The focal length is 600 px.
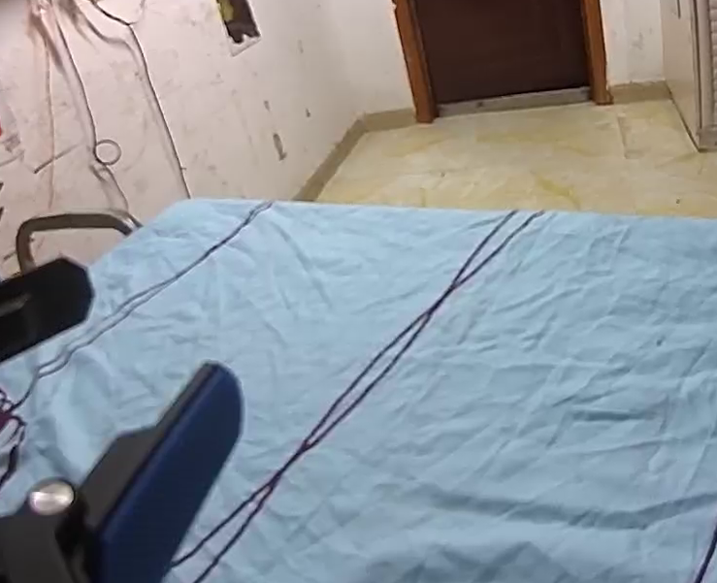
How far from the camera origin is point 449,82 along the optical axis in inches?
103.61

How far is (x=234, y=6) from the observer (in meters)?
1.81

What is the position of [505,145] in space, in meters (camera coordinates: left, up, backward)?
(-0.581, 0.583, -2.279)

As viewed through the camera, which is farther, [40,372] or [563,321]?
[40,372]

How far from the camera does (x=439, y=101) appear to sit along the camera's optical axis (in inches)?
106.39

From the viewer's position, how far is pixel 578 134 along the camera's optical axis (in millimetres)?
2201

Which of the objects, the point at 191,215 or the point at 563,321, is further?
the point at 191,215

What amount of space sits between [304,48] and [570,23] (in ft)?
3.83

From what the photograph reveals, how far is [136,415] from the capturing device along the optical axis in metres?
0.30

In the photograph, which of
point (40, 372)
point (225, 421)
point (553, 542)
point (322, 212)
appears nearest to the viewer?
point (225, 421)

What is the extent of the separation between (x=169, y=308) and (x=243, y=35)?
1.74m

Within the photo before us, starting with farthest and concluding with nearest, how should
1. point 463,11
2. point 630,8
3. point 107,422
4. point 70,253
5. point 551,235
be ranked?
1. point 463,11
2. point 630,8
3. point 70,253
4. point 551,235
5. point 107,422

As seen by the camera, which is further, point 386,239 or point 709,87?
point 709,87

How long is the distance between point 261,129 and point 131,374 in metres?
1.77

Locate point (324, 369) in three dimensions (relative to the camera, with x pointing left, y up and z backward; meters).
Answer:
(0.018, -0.039, -0.299)

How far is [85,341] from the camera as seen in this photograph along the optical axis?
38.2 cm

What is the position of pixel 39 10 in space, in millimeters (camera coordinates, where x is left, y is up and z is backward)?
(736, 566, -1074)

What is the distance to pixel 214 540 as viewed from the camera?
22.7 centimetres

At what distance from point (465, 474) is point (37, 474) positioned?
22.5cm

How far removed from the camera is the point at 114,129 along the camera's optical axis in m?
1.34

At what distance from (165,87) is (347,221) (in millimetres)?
1312

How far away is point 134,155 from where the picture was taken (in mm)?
1408

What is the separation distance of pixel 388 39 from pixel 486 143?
0.70 m
